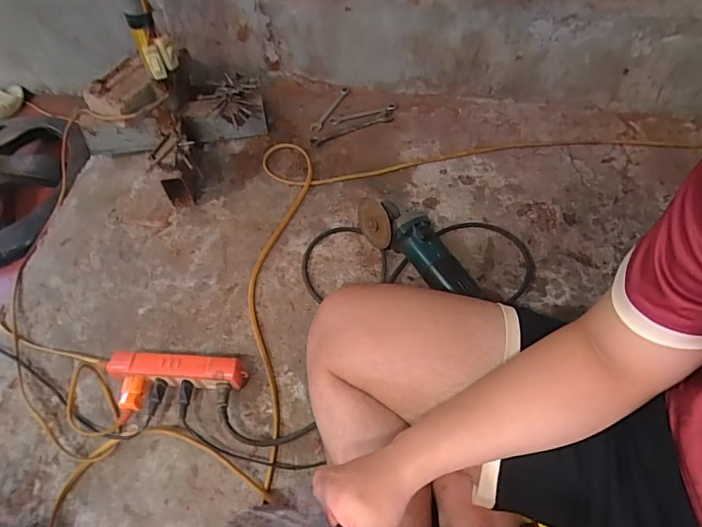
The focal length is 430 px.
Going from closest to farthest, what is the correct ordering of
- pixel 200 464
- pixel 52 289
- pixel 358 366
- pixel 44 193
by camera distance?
1. pixel 358 366
2. pixel 200 464
3. pixel 52 289
4. pixel 44 193

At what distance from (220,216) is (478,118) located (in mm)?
584

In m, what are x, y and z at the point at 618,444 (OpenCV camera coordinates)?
(0.247, 0.167, 0.401)

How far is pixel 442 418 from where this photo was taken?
41.4cm

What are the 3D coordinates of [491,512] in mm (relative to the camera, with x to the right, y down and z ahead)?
(158, 281, 490)

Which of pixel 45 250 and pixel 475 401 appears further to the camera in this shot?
pixel 45 250

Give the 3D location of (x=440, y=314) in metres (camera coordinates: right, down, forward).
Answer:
(0.106, 0.061, 0.514)

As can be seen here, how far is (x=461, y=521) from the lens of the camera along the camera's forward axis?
1.604ft

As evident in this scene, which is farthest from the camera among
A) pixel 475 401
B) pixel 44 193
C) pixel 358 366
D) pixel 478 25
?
pixel 44 193

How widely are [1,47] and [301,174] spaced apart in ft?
2.493

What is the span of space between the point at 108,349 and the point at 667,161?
1.083 meters

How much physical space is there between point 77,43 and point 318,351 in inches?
35.98

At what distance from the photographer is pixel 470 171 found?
0.871 metres

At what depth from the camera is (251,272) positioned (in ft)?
2.515

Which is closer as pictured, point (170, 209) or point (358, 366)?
point (358, 366)

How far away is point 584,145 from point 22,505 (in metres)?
1.129

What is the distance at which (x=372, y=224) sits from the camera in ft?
2.494

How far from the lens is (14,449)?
0.629 m

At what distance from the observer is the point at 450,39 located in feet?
2.849

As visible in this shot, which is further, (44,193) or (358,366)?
(44,193)

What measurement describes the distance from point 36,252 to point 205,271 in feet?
1.024

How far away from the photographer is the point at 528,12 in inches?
32.26

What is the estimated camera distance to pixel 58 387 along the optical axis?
0.669 metres
